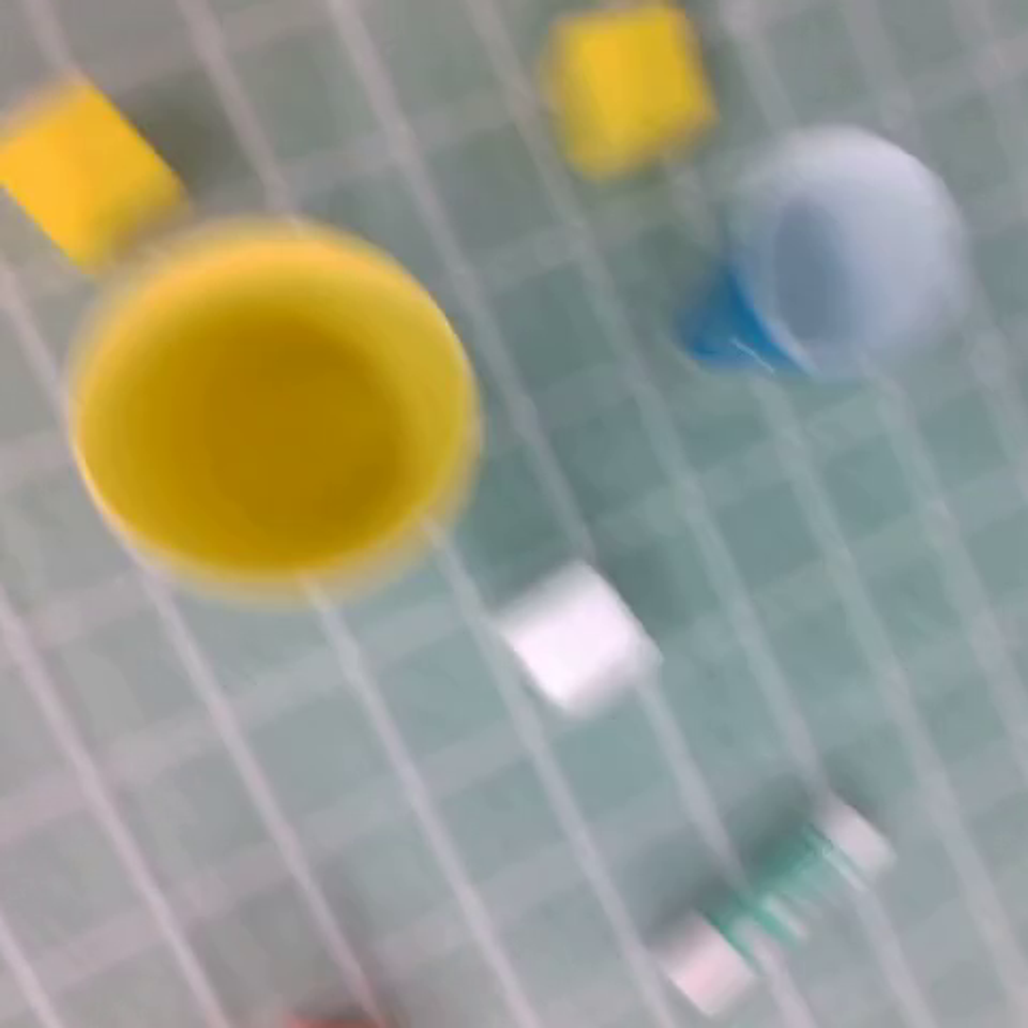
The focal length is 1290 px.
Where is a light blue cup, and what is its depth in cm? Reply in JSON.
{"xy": [840, 277], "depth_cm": 34.4}
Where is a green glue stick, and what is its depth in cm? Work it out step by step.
Position in the image: (716, 951)
Opposite edges: (677, 988), (866, 823)
Size in the image = sqrt((866 - 677)^2 + (988 - 823)^2) = 251 px
True size ≈ 8.4 cm
Distance = focal length * true size / size in the image = 1290 * 8.4 / 251 = 43.2 cm
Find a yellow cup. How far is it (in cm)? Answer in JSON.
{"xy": [273, 386], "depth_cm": 35.7}
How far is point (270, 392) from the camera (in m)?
0.357
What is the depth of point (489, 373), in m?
0.425
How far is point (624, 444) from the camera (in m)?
0.438
